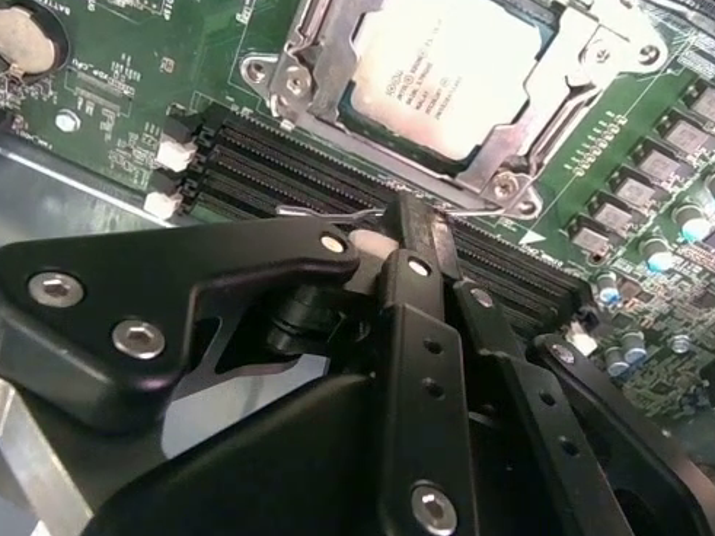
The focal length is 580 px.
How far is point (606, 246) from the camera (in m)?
0.19
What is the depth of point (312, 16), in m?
0.15
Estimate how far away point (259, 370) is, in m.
0.11
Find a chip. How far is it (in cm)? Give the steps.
Location: (425, 85)
Edges: (361, 27), (523, 105)
Span in pixels = sqrt((523 - 361)**2 + (105 - 27)**2) = 180 px
Physical span ~ 4.9 cm
Depth = focal length * physical span / span in pixels = 580 * 4.9 / 180 = 15.8 cm
